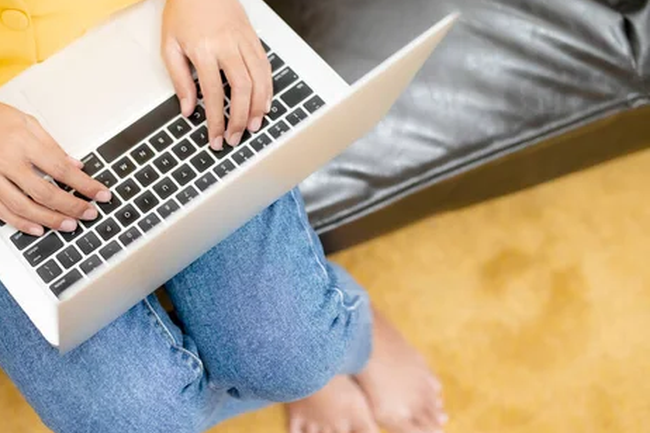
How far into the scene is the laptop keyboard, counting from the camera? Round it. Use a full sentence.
The distance from the camera to the laptop keyboard is 84 cm.
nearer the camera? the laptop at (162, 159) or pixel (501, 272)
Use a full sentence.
In the comparison between the laptop at (162, 159) and pixel (501, 272), the closer to the camera is the laptop at (162, 159).
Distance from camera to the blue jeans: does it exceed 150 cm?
No
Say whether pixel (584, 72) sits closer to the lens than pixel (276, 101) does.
No
